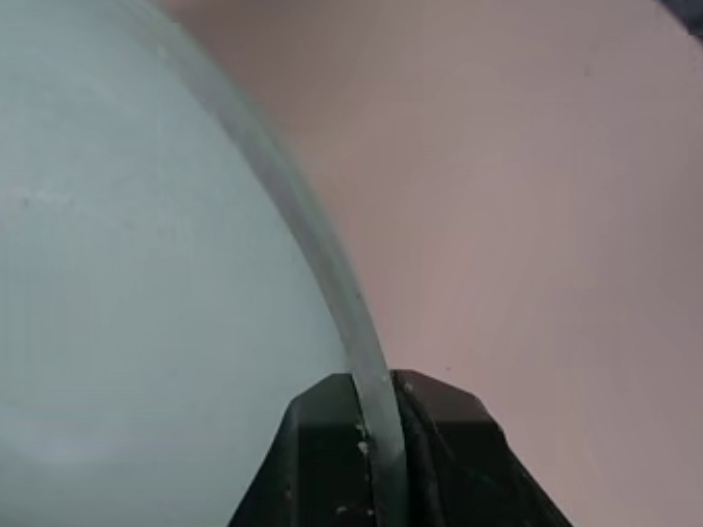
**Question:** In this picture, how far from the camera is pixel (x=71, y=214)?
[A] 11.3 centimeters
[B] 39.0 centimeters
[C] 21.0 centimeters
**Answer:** A

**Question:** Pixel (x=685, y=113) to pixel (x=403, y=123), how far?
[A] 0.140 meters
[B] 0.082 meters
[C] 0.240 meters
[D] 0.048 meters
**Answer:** B

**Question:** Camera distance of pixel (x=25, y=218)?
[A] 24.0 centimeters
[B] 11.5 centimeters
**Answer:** B

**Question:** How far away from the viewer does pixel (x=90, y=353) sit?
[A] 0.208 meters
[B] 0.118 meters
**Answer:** B

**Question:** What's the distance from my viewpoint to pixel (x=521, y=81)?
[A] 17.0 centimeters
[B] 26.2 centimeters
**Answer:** B

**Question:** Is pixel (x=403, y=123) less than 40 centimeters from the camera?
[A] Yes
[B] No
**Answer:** A

